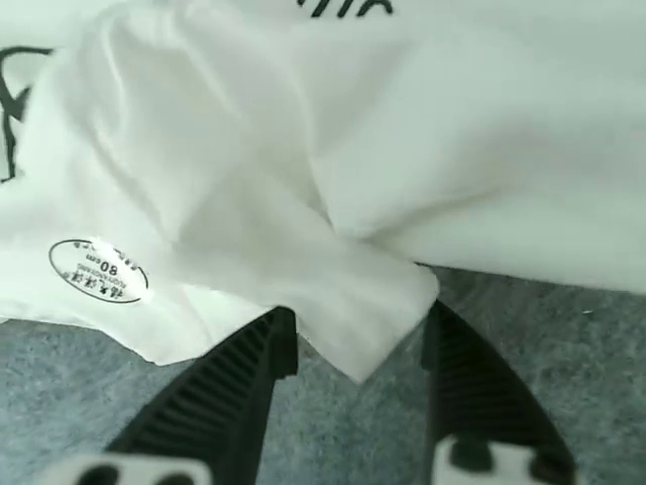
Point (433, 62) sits 4.3in from the camera.
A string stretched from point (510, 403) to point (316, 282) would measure 2.3in.
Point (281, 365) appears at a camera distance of 4.7in.
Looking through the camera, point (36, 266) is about 6.2in away.
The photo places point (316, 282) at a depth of 5.2in.
